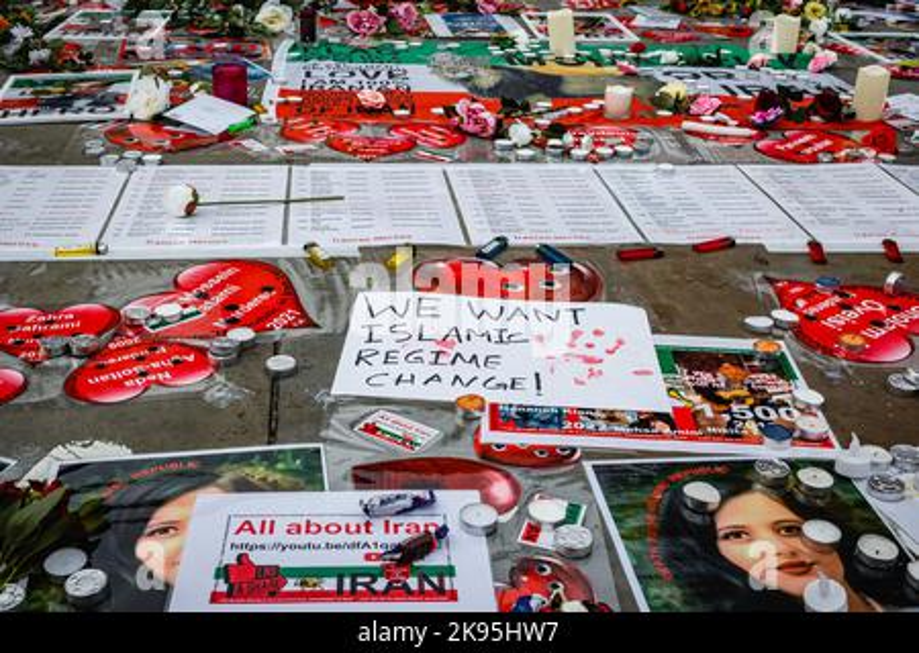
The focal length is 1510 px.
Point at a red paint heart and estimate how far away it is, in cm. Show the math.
Pixel: (227, 300)
Edge pixels: (129, 305), (297, 296)
Apparent size = √((297 − 129)² + (305 − 296)²) = 168 px
Actual size ≈ 23.2 cm
Depth = focal length × actual size ÷ apparent size = 1510 × 23.2 ÷ 168 = 208.5 cm
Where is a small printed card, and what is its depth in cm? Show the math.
Pixel: (397, 431)
Edge pixels: (358, 423), (436, 439)
Apparent size = √((436 − 358)² + (439 − 423)²) = 80 px
Actual size ≈ 9.6 cm
Depth = focal length × actual size ÷ apparent size = 1510 × 9.6 ÷ 80 = 181.2 cm
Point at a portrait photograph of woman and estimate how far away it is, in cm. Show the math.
Pixel: (170, 509)
Edge pixels: (88, 551), (315, 445)
Apparent size = √((315 − 88)² + (551 − 445)²) = 251 px
Actual size ≈ 28.1 cm
Depth = focal length × actual size ÷ apparent size = 1510 × 28.1 ÷ 251 = 169.0 cm
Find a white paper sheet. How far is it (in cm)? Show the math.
Pixel: (501, 349)
Edge pixels: (346, 341), (656, 362)
Apparent size = √((656 − 346)² + (362 − 341)²) = 311 px
Actual size ≈ 40.9 cm
Depth = focal length × actual size ÷ apparent size = 1510 × 40.9 ÷ 311 = 198.6 cm
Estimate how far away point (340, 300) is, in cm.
210.8
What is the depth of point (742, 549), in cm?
165.3
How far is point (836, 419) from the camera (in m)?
1.880
